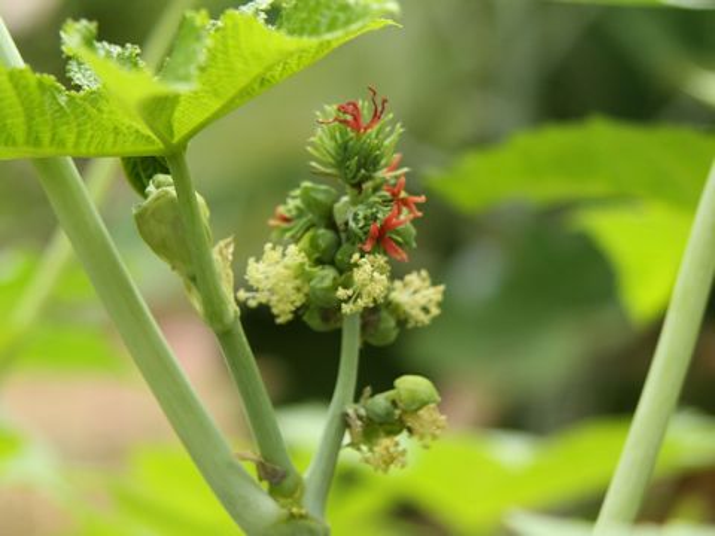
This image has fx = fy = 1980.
Query: Report the depth value at the green flower stalk @ [353, 282]. Round it.
Result: 34 centimetres.
Query: Depth estimate for the cream-colored male flower @ [277, 280], please. Round it.
Result: 35 centimetres.
Query: At what distance from the camera does the plant stem @ [233, 332] appear? Round it.
Result: 34 centimetres.
